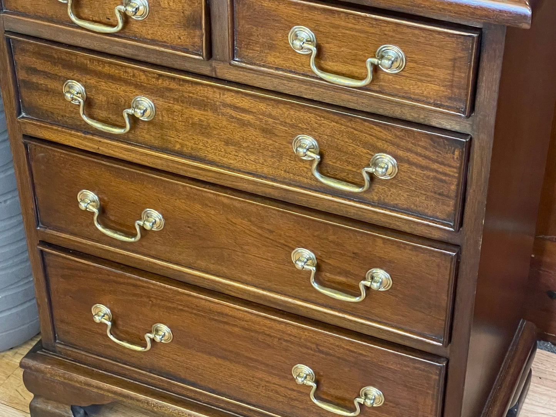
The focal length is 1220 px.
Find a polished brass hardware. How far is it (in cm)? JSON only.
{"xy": [380, 58], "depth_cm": 99.7}
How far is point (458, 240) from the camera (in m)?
1.055
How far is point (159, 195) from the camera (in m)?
1.175
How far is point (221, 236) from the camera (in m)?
1.163
